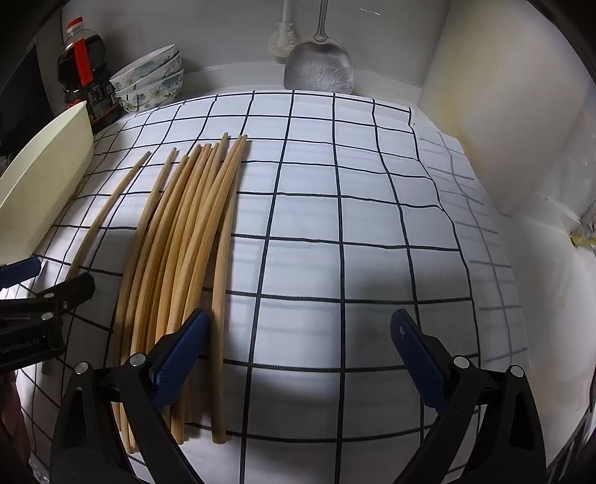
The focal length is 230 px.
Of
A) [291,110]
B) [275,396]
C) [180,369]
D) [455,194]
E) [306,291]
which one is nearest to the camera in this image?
[180,369]

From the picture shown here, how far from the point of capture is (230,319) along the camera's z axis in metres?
0.116

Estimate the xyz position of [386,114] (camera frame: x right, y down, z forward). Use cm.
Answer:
(10.1, -16.2, 21.7)

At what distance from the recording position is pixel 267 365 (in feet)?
0.345

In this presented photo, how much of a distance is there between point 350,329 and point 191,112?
0.906ft

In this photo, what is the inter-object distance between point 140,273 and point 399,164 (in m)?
0.234

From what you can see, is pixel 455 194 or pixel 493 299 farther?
pixel 455 194

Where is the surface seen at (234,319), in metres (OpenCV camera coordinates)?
(-0.035, 0.035, 0.116)

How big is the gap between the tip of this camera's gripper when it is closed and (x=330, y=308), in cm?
1.9

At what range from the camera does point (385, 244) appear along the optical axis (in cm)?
14.5

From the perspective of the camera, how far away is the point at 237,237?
143mm

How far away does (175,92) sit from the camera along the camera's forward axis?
24.5 centimetres

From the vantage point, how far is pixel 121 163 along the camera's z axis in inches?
7.25

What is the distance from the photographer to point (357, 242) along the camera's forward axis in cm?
14.4

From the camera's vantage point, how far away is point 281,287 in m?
0.128

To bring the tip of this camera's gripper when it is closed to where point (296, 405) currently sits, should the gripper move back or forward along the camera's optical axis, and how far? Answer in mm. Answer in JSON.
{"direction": "back", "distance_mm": 34}

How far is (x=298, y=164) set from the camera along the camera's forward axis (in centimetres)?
18.2

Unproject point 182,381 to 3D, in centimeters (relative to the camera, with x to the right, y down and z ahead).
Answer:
(-4.7, 5.1, 7.3)

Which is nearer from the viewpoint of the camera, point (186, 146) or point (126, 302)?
point (126, 302)

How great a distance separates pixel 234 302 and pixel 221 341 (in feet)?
0.077

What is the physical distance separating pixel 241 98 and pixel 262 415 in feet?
0.959

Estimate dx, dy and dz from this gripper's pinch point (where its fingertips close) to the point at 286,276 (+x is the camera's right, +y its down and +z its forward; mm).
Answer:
(-9, -24, 2)

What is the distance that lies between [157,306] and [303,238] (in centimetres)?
10.0

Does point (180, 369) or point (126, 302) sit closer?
point (180, 369)

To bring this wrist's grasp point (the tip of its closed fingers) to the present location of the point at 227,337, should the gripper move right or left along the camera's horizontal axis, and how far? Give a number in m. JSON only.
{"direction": "left", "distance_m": 0.039}

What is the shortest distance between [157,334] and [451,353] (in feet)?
0.558

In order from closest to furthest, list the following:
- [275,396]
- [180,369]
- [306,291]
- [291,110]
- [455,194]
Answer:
[180,369] < [275,396] < [306,291] < [455,194] < [291,110]
